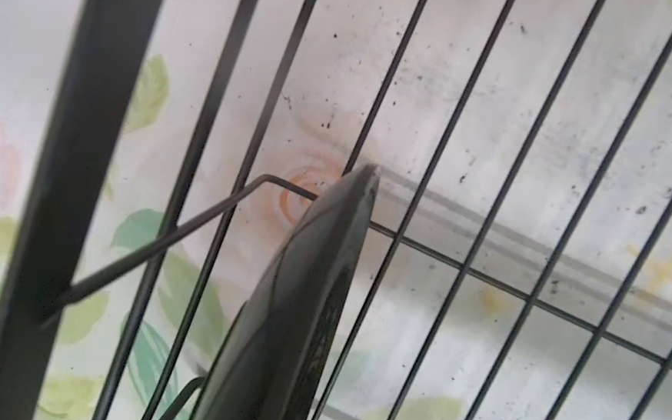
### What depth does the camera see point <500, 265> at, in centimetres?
About 21.2 centimetres from the camera.

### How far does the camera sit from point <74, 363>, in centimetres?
It's 23.2 centimetres away.

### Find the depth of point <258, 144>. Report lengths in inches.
Close to 8.1 inches.

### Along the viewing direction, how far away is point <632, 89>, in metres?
0.196 metres, roughly.

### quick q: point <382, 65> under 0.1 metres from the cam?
no

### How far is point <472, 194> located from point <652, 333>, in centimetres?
Around 8.8 centimetres.

